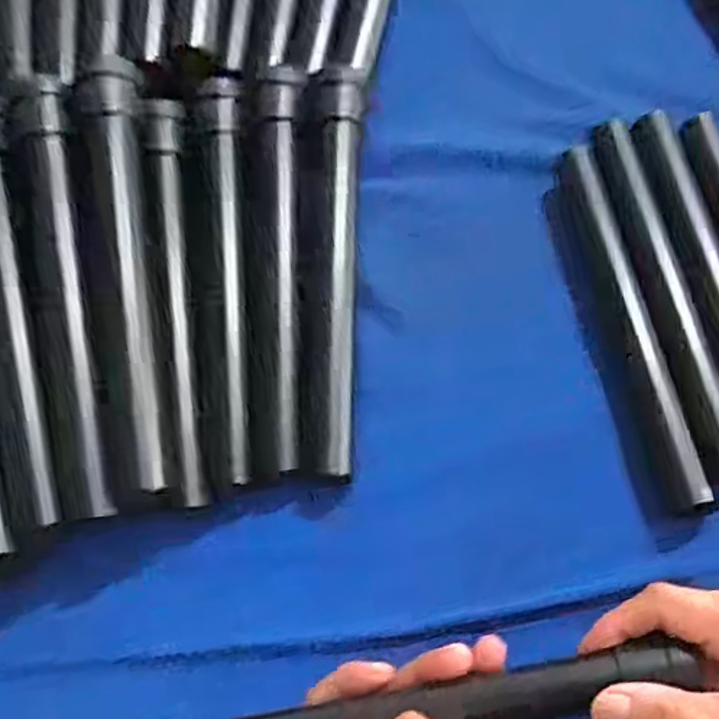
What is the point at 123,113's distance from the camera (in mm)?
521

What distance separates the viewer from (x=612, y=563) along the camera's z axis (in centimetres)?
40.6

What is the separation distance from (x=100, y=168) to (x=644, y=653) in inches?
15.00

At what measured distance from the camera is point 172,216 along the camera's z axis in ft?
1.752

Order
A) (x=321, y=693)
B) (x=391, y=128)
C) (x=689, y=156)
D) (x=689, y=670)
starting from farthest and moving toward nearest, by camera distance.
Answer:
(x=391, y=128) → (x=689, y=156) → (x=321, y=693) → (x=689, y=670)

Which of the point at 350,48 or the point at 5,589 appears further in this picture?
the point at 350,48

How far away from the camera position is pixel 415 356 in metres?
0.477

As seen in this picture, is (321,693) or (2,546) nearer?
(321,693)

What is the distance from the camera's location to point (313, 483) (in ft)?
1.483

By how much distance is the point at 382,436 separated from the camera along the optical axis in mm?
458

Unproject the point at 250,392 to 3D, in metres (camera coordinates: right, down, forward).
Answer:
(-0.052, 0.022, 0.478)

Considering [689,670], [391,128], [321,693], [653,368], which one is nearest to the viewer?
[689,670]

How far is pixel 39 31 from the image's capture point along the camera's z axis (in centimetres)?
58.9

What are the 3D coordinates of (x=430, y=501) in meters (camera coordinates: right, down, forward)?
(0.039, 0.076, 0.442)

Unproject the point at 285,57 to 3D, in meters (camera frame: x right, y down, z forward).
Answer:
(-0.034, -0.173, 0.566)

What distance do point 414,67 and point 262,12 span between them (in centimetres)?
9.3

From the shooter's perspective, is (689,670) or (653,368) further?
(653,368)

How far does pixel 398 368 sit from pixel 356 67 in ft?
0.620

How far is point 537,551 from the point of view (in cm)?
42.1

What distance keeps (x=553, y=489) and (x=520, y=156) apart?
210 mm

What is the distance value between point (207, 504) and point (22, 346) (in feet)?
0.411

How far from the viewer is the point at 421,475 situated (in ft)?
1.467

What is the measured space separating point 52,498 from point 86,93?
0.225 meters
